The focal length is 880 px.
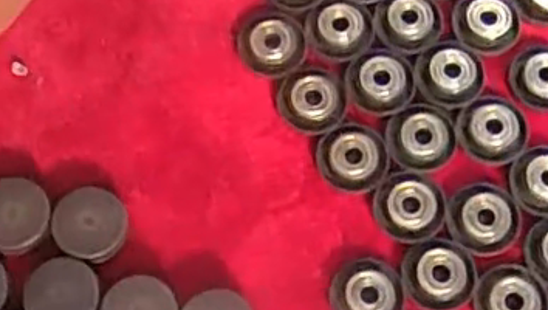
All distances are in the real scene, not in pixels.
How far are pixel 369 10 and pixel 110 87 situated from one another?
133 mm

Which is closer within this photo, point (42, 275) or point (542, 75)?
point (42, 275)

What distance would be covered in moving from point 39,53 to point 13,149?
0.173 ft

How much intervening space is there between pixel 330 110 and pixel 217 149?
5.7 centimetres

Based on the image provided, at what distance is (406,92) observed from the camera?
42.3 cm

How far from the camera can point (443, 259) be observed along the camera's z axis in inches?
15.47

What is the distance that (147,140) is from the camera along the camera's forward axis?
0.422 meters

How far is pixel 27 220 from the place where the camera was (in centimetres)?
39.3

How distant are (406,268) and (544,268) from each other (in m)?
0.062

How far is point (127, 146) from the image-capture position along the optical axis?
42.0 centimetres

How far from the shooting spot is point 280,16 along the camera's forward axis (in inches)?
17.29

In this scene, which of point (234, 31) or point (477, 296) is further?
point (234, 31)

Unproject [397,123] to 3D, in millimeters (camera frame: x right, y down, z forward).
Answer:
(58, -15, 418)

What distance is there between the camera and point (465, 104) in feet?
1.386

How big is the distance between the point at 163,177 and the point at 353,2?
0.420ft

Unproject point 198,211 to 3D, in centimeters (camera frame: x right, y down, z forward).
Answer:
(-3.5, 2.6, 40.9)

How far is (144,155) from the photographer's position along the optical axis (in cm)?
41.8

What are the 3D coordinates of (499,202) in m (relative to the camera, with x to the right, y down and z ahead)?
(0.103, 0.022, 0.405)

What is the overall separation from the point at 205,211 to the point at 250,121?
4.9 cm

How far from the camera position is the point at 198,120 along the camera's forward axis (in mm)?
426

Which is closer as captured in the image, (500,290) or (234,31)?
(500,290)
